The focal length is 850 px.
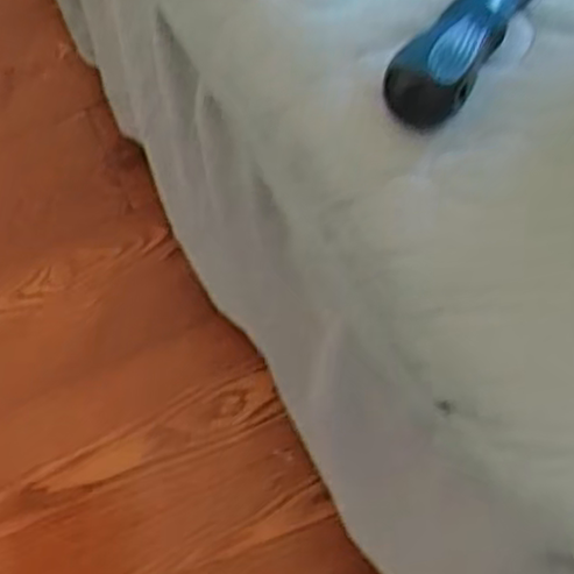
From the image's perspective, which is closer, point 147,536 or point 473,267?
point 473,267

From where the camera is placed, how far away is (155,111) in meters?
0.608

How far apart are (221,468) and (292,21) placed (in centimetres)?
46.2

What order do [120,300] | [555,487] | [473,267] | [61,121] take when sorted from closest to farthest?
[555,487]
[473,267]
[120,300]
[61,121]

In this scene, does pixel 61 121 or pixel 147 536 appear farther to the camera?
pixel 61 121

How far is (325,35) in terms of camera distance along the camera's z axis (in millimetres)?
385

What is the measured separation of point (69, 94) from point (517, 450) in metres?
0.756

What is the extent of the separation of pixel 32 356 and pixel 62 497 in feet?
0.450

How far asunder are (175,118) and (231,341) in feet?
0.883

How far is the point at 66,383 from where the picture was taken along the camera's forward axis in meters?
0.796

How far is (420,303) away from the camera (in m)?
0.327

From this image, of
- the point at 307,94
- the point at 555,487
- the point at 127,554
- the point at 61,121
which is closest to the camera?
the point at 555,487

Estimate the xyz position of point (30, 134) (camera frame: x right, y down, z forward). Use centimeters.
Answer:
(-28.4, -16.9, 93.2)

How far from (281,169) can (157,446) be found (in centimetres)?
42.9

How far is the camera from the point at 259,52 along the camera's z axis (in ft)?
1.279

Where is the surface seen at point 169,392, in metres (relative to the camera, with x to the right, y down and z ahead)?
(-0.108, 0.097, 0.781)

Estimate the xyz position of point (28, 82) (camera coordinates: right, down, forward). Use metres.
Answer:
(-0.301, -0.238, 0.974)

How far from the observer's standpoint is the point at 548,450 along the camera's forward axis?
0.290 m

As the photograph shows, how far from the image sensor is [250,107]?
0.404m

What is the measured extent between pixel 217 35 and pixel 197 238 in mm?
305

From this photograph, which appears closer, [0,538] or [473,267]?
[473,267]

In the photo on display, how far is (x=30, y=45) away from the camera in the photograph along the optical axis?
0.992 metres

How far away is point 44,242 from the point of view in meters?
0.865
